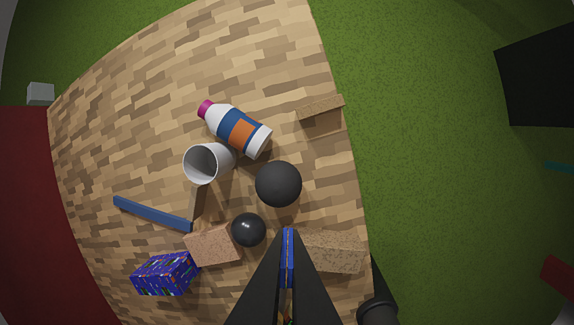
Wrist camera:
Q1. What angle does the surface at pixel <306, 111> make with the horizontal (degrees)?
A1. Roughly 0°.

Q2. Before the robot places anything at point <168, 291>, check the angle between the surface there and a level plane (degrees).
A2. Roughly 0°.

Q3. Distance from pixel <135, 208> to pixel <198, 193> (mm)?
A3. Roughly 177mm.

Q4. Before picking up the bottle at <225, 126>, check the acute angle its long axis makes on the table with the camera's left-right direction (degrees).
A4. Roughly 32°.

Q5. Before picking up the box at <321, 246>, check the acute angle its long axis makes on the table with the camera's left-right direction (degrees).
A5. Roughly 8°.

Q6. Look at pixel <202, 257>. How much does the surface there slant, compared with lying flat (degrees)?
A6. Roughly 0°.

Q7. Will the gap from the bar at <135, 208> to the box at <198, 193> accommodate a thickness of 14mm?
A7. Yes.

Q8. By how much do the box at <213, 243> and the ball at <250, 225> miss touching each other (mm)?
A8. Roughly 9mm.

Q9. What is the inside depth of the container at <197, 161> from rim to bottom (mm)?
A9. Roughly 76mm.

